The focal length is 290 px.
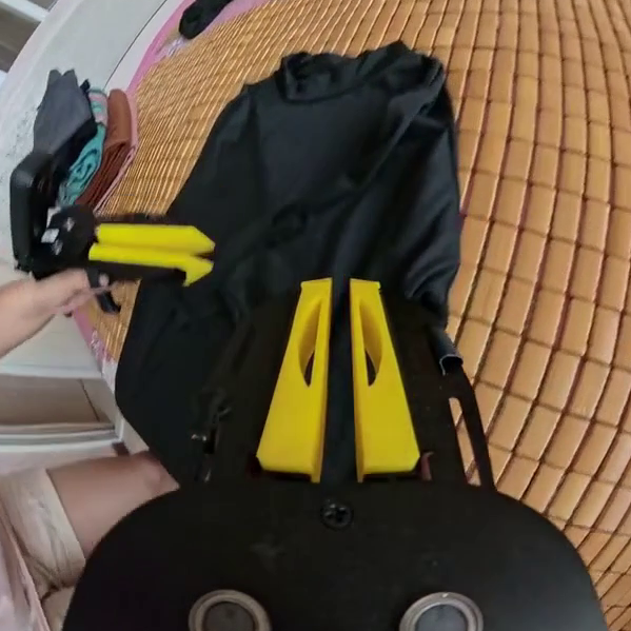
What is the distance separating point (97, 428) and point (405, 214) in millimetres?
2166

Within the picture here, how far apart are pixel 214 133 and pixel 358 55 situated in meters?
0.25

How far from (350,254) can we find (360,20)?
1.190 feet

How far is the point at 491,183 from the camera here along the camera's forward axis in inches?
7.79

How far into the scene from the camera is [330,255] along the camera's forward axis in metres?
0.27

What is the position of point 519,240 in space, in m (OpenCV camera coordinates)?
(0.156, -0.054, 0.187)

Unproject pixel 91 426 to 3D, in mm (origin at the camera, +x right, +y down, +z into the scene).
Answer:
(-1447, 745, 1541)

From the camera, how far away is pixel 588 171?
0.15 m

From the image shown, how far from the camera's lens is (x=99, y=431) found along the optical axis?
1544 millimetres

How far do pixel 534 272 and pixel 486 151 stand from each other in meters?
0.11

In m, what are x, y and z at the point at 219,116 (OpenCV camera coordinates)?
(-0.159, -0.309, 0.387)

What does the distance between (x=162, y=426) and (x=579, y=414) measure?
49.9 centimetres

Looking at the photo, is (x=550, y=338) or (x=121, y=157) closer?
(x=550, y=338)

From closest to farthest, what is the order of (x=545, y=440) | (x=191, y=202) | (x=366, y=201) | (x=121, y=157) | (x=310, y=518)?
(x=310, y=518) → (x=545, y=440) → (x=366, y=201) → (x=191, y=202) → (x=121, y=157)

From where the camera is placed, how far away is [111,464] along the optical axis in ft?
1.56

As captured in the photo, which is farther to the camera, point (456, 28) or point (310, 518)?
point (456, 28)

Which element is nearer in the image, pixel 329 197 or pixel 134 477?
pixel 329 197

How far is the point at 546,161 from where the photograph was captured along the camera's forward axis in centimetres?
17.2

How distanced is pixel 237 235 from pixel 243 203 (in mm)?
43

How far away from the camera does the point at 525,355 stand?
7.08 inches

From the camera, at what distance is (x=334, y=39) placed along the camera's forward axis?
0.30m

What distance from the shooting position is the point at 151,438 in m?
0.44

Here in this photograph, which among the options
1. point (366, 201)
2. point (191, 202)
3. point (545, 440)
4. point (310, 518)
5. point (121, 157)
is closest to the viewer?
point (310, 518)
